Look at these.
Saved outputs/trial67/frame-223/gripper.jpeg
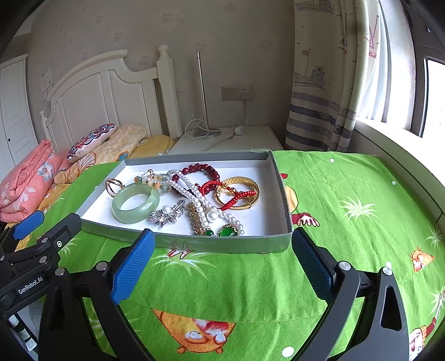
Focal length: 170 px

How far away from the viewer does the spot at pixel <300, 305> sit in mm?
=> Around 109 millimetres.
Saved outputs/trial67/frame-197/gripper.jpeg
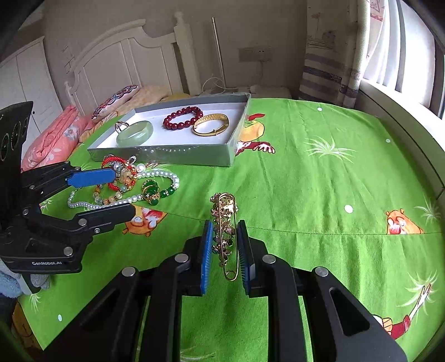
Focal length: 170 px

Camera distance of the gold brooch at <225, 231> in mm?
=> That's 117 millimetres.
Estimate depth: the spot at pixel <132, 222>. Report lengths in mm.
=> It's 162 millimetres away.
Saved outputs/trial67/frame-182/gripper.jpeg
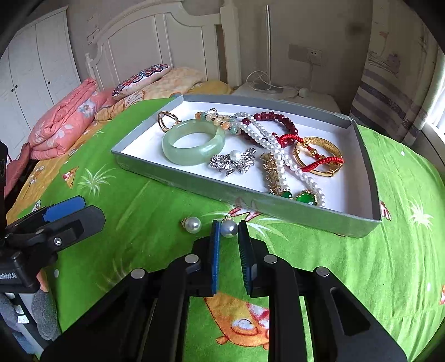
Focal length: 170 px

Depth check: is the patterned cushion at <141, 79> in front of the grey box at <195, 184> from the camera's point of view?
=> no
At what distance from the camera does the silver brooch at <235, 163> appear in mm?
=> 171 millimetres from the camera.
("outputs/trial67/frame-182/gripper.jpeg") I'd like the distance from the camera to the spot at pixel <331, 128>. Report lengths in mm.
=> Somewhere near 204 millimetres.
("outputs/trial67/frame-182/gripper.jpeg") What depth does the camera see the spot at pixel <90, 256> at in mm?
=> Approximately 121 millimetres.
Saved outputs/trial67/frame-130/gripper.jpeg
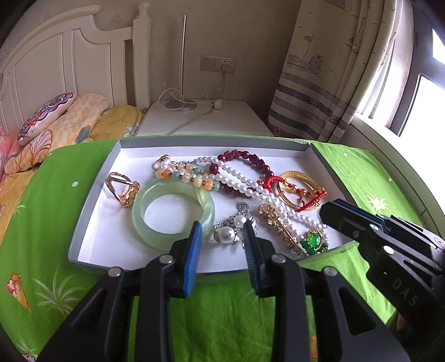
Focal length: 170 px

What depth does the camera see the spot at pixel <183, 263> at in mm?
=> Estimated at 75 millimetres.
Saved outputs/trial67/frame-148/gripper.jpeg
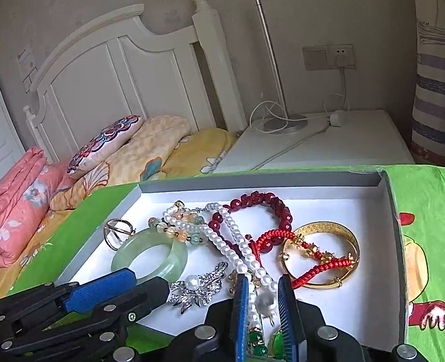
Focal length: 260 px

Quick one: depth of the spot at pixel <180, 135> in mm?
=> 985 millimetres or so.
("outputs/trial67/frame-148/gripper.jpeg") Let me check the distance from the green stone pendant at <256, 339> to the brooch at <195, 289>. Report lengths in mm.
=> 65 millimetres
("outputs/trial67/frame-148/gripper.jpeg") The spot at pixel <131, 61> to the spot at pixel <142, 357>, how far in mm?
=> Straight line: 1155 millimetres.
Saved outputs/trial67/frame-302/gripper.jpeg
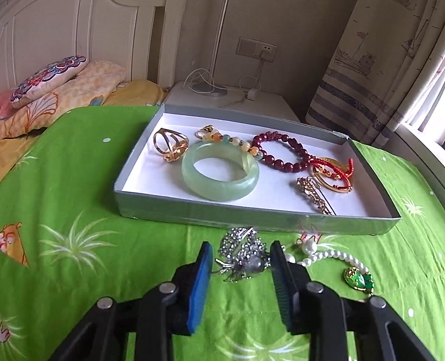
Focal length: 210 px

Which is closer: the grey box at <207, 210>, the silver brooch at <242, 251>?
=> The silver brooch, it seems.
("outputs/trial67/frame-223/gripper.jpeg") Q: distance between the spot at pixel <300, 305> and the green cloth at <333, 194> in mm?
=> Somewhere around 172 millimetres.
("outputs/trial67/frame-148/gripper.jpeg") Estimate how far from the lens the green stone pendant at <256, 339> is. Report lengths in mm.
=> It's 128 millimetres away.
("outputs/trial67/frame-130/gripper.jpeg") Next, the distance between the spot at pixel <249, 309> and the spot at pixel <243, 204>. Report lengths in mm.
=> It's about 104 millimetres.
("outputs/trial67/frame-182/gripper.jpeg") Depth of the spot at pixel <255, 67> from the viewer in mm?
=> The spot at pixel <255, 67> sits about 768 millimetres away.
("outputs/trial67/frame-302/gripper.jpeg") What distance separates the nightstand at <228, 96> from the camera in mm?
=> Roughly 816 millimetres from the viewpoint.
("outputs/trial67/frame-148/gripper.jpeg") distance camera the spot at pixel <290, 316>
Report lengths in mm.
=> Roughly 81 millimetres.
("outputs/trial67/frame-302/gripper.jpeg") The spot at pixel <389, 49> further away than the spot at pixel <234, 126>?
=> yes
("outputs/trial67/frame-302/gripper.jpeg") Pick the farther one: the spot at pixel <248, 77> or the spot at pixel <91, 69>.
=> The spot at pixel <248, 77>.
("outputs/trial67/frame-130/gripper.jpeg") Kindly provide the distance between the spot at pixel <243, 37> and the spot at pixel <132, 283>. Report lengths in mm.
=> My estimate is 973 millimetres.
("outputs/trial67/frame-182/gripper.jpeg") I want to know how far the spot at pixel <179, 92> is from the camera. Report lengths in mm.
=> It's about 731 millimetres away.
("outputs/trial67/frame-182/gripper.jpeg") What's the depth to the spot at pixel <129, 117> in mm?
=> Somewhere near 315 millimetres.
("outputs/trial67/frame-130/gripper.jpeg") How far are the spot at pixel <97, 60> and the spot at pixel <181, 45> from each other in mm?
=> Straight line: 438 millimetres.
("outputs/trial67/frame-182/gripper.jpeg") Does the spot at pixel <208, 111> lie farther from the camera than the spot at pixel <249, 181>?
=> yes
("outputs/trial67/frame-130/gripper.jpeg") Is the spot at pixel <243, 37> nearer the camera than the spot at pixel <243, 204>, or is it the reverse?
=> The spot at pixel <243, 204> is closer to the camera.
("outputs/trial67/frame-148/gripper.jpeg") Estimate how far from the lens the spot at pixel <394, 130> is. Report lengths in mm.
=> 619 millimetres.
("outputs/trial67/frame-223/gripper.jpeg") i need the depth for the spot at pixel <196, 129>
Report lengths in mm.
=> The camera is 940 millimetres from the spot at pixel <196, 129>.
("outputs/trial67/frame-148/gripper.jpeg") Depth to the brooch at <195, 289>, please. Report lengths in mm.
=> Somewhere near 178 millimetres.
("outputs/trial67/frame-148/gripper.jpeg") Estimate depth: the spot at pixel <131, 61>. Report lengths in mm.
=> Maybe 993 millimetres.
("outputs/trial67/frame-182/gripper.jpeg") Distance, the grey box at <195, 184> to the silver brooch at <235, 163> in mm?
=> Straight line: 49 millimetres.
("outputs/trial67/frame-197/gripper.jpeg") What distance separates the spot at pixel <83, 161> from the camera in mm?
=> I'd estimate 293 millimetres.
